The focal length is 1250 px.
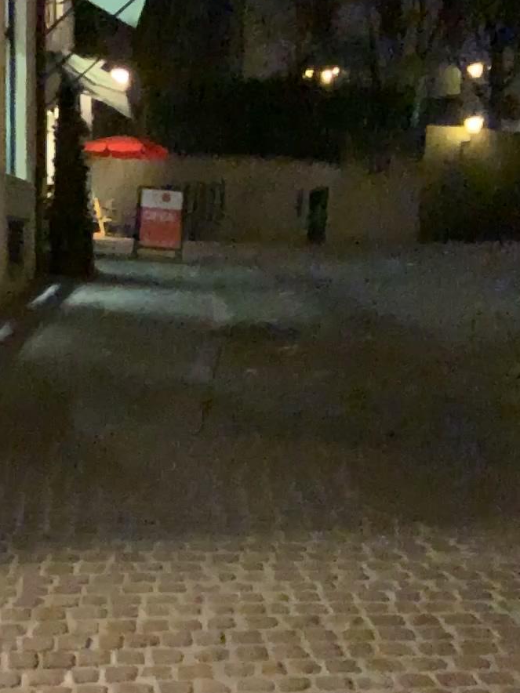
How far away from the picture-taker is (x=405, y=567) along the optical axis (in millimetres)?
4146

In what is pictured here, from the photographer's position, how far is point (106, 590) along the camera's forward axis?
3.85 metres

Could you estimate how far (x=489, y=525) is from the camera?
15.2 feet

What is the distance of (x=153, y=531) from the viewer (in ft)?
14.5

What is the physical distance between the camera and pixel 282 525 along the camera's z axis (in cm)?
453

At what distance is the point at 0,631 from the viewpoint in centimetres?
351

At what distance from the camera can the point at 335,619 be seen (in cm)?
367
